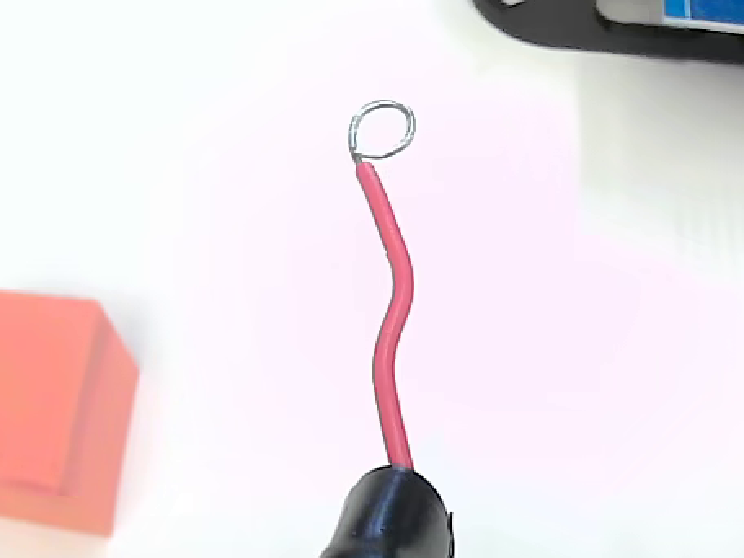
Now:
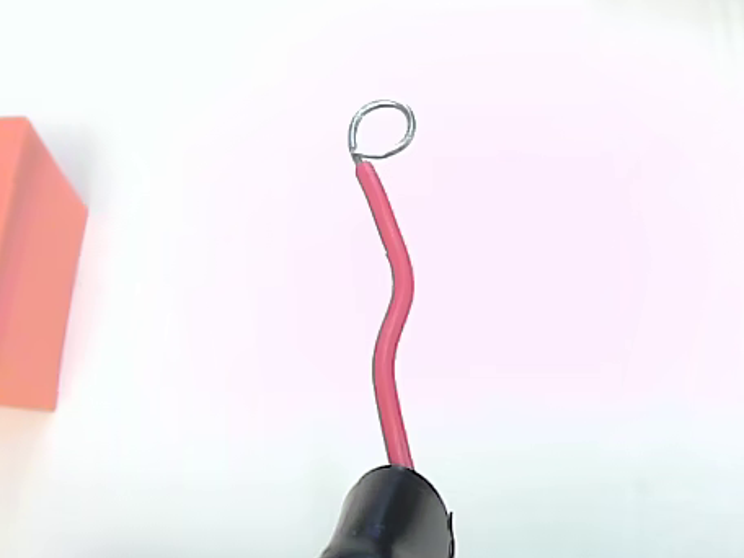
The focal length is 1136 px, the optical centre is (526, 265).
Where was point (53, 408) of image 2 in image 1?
[109, 536]
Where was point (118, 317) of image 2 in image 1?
[168, 464]
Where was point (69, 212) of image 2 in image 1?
[127, 372]
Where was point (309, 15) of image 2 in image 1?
[335, 206]
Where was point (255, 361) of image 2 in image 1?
[286, 511]
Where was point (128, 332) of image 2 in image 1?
[176, 477]
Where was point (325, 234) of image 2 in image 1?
[347, 407]
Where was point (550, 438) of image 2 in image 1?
out of view
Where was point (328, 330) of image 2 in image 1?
[348, 489]
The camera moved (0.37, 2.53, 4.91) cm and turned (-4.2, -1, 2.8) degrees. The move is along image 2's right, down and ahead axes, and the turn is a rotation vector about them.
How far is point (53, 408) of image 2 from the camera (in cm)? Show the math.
In image 1: (109, 536)
Lens distortion: too large to triangulate
Estimated depth ≈ 23.1 cm
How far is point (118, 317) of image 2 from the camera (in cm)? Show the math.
In image 1: (168, 464)
Lens distortion: too large to triangulate
Estimated depth ≈ 24.3 cm
